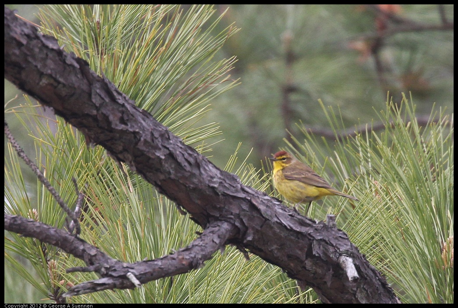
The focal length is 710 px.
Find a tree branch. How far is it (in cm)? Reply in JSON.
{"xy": [186, 173], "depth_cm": 93.3}
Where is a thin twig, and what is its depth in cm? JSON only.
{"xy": [41, 177], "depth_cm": 88.4}
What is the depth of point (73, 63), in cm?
87.2
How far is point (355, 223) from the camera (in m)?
1.08
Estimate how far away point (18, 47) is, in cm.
84.7
